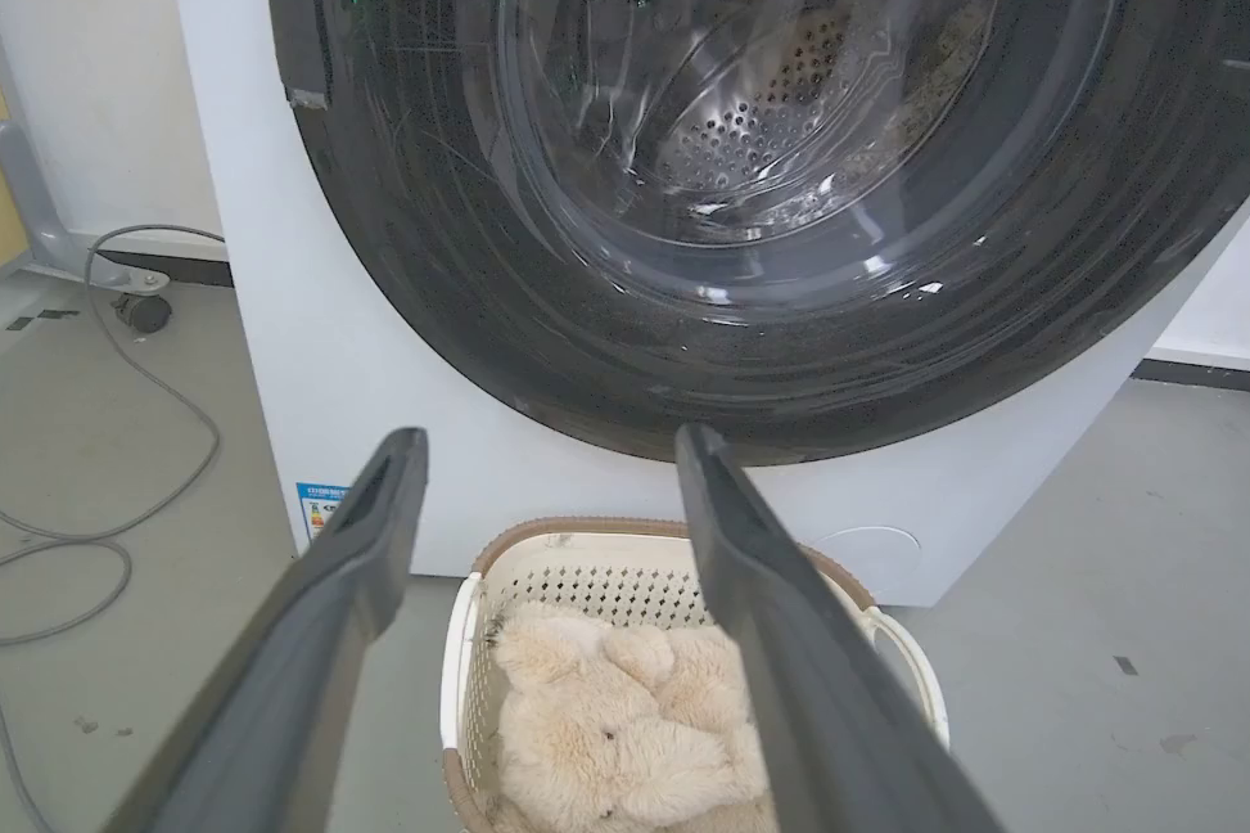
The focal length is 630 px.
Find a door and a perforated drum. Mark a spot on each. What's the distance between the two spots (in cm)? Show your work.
Door: pixel (468, 257), depth ≈ 34.3 cm
Perforated drum: pixel (762, 140), depth ≈ 38.4 cm
Gap in the image plane ≈ 19.3 cm
Depth gap = 38.4 - 34.3 = 4.1 cm
Total distance = √(gap in the image plane² + depth gap²) = √(19.3² + 4.1²) = 19.7 cm
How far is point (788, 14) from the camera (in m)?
0.34
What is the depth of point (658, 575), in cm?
50.9
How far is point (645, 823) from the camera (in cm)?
36.3
